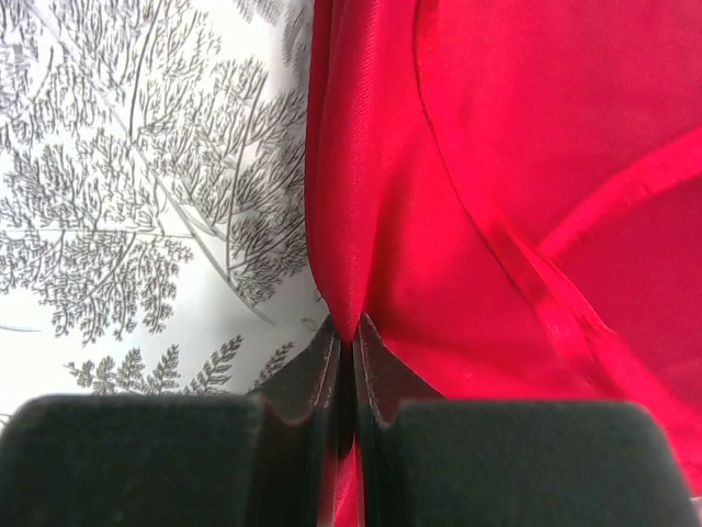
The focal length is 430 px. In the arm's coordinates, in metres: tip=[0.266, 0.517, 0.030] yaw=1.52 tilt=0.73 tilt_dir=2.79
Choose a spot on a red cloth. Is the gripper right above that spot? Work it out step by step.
Red cloth: pixel (502, 200)
Where the gripper would land: (347, 323)
Offset right in the picture ≈ 0.060 m
Offset up in the picture ≈ 0.042 m
Picture right, in the arm's axes = (cos(yaw), sin(yaw)) = (cos(1.52), sin(1.52)) = (0.051, 0.999)
Picture up, in the arm's axes = (-sin(yaw), cos(yaw)) = (-0.999, 0.051)
Move = offset right * picture right + offset up * picture up = 0.060 * (0.051, 0.999) + 0.042 * (-0.999, 0.051) = (-0.039, 0.062) m
Goal = tip + move = (0.266, 0.517) + (-0.039, 0.062) = (0.227, 0.579) m
Distance to move = sqrt((-0.039)^2 + 0.062^2) = 0.073 m
Lined up (within 0.02 m)? 0.073 >= 0.02, so no
